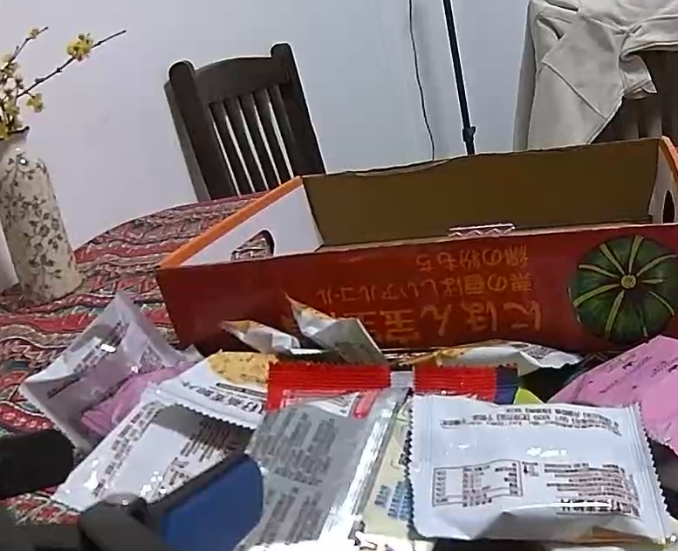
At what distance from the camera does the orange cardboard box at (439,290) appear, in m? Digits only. 0.338
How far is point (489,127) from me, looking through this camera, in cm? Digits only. 197.4
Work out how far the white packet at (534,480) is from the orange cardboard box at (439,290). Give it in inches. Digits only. 6.4
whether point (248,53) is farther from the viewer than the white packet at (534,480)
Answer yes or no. yes
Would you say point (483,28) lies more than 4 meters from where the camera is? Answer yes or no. no
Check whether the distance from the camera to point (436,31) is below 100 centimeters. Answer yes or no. no
